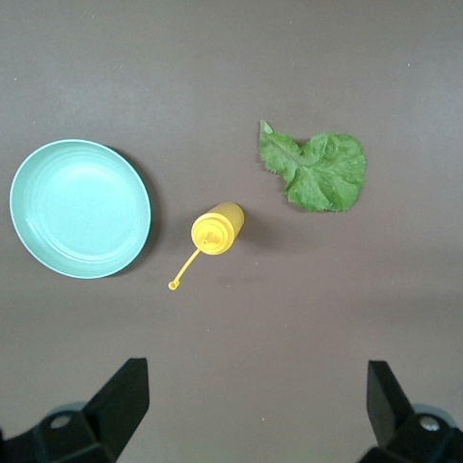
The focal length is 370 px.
Tapping the green lettuce leaf on its left edge sends it which way, away from the centre or toward the centre of the image?
away from the centre
Suppose the green lettuce leaf stays put and the yellow squeeze bottle located at 216,229 gets nudged toward it. Seen from the camera, does the yellow squeeze bottle located at 216,229 slide left or right?
right
Is nudging the yellow squeeze bottle located at 216,229 to the left in the camera frame the way to close the gap between it and the gripper?
no
